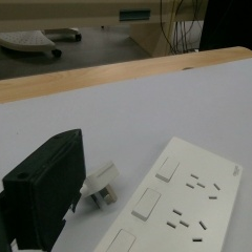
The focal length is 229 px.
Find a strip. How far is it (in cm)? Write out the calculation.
Position in the image: (178, 205)
Opposite edges: (134, 194), (225, 234)
Apparent span = √((225 - 134)² + (234 - 194)²) = 99 px
True span ≈ 8.4 cm
Depth = focal length · true span / apparent span = 229 · 8.4 / 99 = 19.4 cm
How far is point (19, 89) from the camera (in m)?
0.363
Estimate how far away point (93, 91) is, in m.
0.350
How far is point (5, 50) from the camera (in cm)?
161.9
